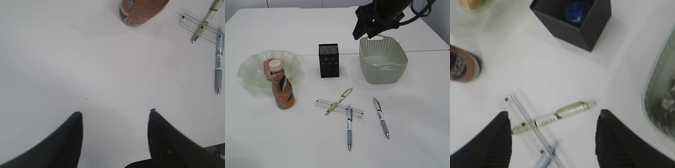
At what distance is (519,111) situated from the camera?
366 mm

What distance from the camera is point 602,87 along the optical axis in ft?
1.11

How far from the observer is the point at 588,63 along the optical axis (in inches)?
13.77

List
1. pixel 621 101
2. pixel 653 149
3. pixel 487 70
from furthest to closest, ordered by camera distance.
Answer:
pixel 487 70 → pixel 621 101 → pixel 653 149

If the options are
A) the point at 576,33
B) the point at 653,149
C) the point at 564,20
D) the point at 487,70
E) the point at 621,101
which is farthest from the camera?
the point at 487,70

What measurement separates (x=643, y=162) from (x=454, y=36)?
43.3cm

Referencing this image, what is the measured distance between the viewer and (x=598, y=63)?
1.135ft

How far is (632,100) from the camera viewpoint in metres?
0.33

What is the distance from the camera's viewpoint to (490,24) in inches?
15.97

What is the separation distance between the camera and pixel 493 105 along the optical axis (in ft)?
1.24

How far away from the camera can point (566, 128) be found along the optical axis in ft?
1.13

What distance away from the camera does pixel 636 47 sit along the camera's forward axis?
0.34 metres

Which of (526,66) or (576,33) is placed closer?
(576,33)

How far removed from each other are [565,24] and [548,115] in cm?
15.1

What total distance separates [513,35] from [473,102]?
0.14 metres

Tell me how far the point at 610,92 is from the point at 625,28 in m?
0.10

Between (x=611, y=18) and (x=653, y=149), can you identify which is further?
(x=611, y=18)

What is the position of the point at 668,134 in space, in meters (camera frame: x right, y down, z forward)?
(0.111, 0.053, 0.246)

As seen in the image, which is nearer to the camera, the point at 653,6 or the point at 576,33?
the point at 576,33

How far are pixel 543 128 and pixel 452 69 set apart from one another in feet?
0.53

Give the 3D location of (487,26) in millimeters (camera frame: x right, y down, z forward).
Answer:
(-138, -107, 407)

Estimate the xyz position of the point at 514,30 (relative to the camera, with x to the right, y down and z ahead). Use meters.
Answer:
(-0.085, -0.094, 0.391)

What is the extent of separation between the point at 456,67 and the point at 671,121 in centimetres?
30.4
